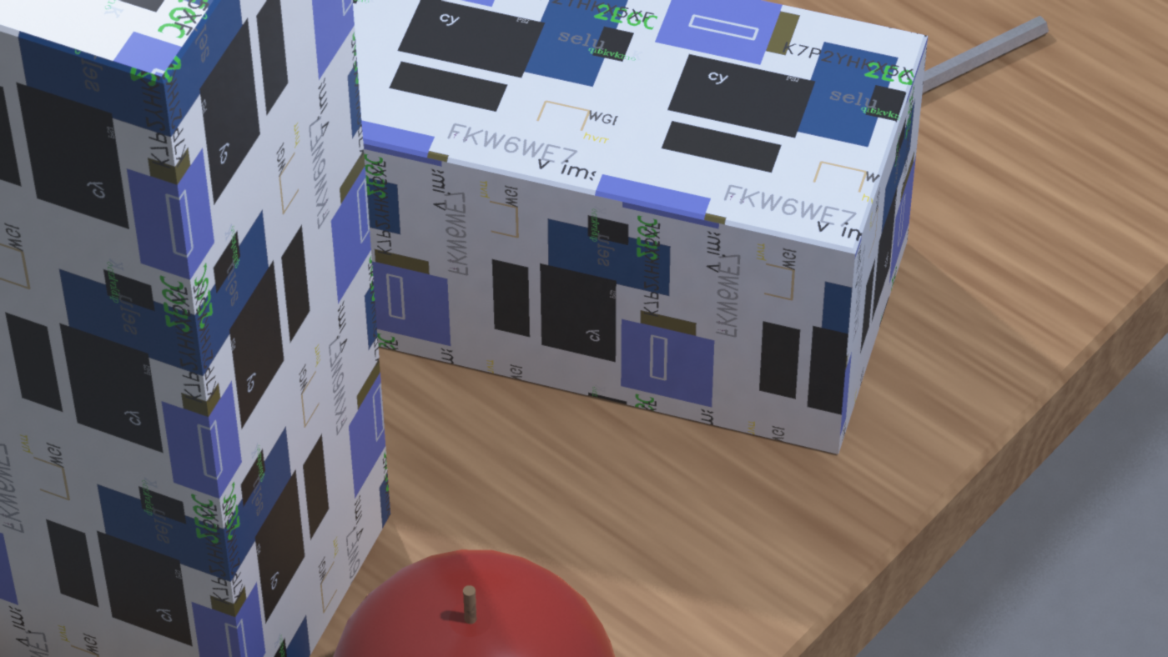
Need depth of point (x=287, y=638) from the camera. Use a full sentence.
In camera coordinates, point (x=287, y=638) has a depth of 79.7 cm.
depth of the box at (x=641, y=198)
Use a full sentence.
The z-distance from the camera to the box at (x=641, y=198) is 80.5 cm.
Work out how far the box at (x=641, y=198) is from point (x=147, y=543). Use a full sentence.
A straight line from the box at (x=641, y=198) to point (x=147, y=543) would be 13.5 cm long.
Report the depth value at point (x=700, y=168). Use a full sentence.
In this image, the depth of point (x=700, y=168) is roughly 81.0 cm.
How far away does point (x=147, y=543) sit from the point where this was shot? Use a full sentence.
Point (x=147, y=543) is at a depth of 75.2 cm.
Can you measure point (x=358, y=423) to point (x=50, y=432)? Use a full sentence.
The real-world distance between point (x=358, y=423) and point (x=50, y=432) is approximately 8.4 cm.
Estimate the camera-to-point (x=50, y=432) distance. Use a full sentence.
Point (x=50, y=432) sits 73.6 cm from the camera.
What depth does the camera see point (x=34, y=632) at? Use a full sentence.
The estimated depth of point (x=34, y=632) from the camera is 80.0 cm.
